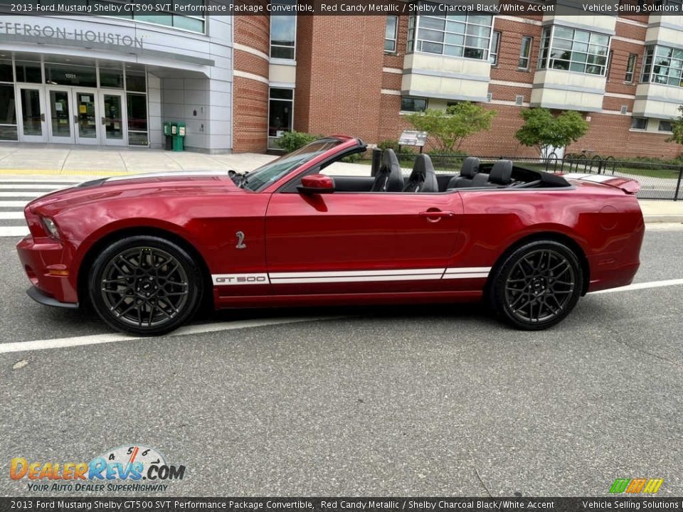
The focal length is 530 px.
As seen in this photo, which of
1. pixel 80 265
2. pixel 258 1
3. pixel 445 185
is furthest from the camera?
pixel 258 1

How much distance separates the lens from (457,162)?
560 inches

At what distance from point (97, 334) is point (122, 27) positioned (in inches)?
758

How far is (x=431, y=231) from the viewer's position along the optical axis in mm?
4152

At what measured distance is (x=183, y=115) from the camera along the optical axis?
76.8ft

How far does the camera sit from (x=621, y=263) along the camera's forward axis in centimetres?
462

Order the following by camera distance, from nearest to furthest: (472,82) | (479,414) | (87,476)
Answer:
(87,476)
(479,414)
(472,82)

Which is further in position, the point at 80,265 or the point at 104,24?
the point at 104,24

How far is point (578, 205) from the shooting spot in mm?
4422

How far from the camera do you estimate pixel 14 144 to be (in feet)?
68.2

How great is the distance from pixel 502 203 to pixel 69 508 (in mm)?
3560

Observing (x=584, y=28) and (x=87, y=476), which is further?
(x=584, y=28)

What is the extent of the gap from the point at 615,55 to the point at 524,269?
35.0m

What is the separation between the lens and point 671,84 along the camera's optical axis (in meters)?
34.3

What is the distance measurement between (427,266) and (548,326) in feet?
4.04

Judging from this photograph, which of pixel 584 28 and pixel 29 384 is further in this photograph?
pixel 584 28

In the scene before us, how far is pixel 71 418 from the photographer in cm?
286

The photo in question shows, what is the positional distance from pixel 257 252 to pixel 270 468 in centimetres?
174

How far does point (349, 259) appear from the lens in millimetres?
4062

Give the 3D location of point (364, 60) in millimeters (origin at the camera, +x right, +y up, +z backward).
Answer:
(1123, 9522, -25516)

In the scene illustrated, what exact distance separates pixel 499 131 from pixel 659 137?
1337cm

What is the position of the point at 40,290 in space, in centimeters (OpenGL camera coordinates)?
(-220, -25, -383)

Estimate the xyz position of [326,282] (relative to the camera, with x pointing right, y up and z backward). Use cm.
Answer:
(-11, -21, -408)
